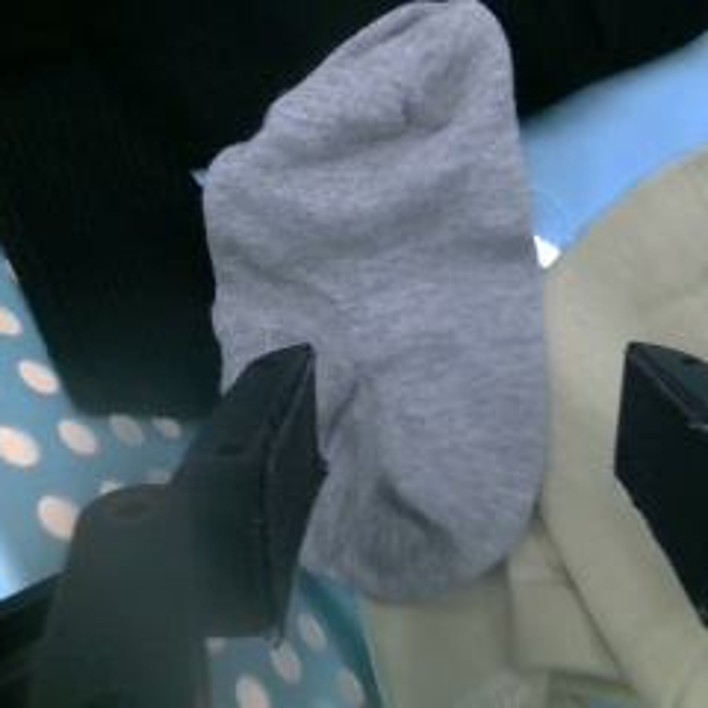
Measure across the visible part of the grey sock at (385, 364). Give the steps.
Actual span ≈ 12.5 cm
Opposite edges: (341, 50), (418, 596)
Span in pixels = √((418 - 341)² + (596 - 50)²) = 551 px
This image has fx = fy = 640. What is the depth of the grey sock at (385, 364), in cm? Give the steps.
Depth = focal length × actual span / span in pixels = 640 × 12.5 / 551 = 14.5 cm
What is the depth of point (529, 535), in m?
0.15
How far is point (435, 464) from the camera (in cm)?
14.9
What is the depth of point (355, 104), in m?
0.14
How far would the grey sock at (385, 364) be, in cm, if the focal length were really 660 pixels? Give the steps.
Depth = focal length × actual span / span in pixels = 660 × 12.5 / 551 = 15.0 cm
